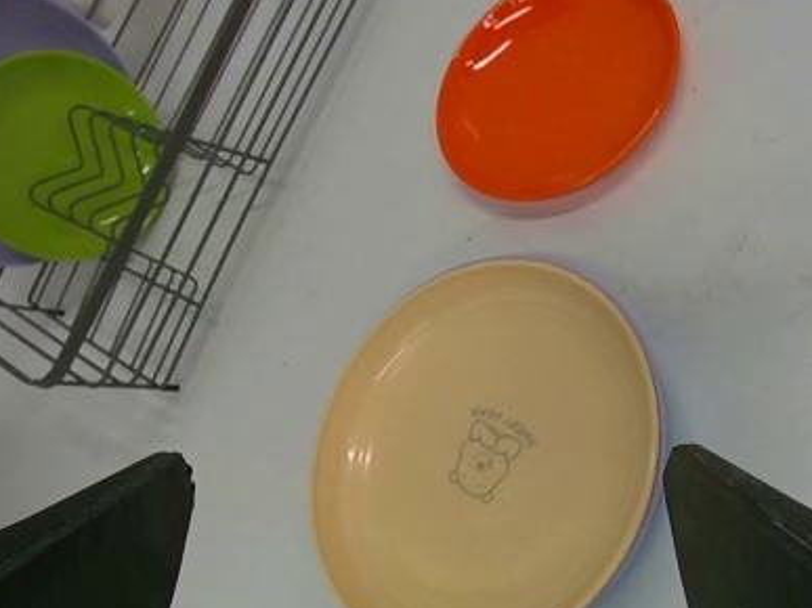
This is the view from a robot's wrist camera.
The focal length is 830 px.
**Question:** remaining end effector advance to the cream-yellow plate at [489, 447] in inches? No need to be exact. Answer in JSON.
**Answer:** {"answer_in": 6}

**Question:** My fingers vs the cream-yellow plate: how far apart, left to right in inches? No need to be exact. Answer in JSON. Use signs: + is right.
**Answer:** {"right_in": 1}

